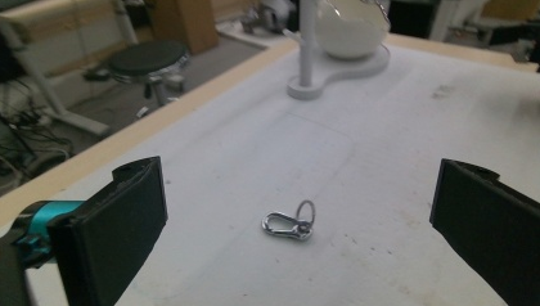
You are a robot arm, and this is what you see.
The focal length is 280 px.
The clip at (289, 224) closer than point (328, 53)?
Yes
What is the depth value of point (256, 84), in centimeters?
48.1
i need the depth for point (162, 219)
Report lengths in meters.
0.085
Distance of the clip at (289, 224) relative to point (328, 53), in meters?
0.351
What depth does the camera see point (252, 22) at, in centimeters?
230.5
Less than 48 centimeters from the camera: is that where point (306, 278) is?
Yes
